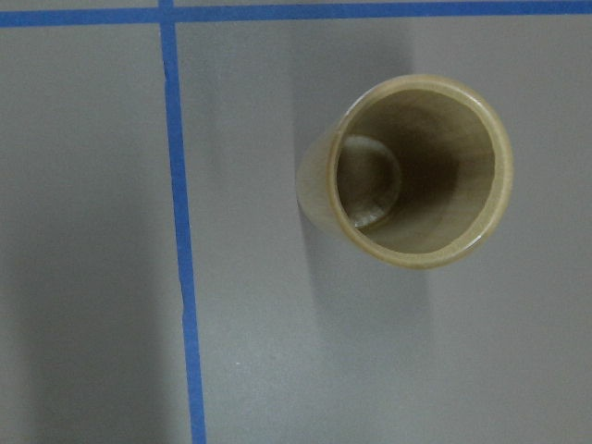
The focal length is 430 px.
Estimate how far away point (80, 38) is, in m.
0.285
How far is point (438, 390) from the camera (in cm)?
32.8
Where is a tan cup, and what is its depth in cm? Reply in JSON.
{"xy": [416, 170], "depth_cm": 28.0}
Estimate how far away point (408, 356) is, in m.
0.323
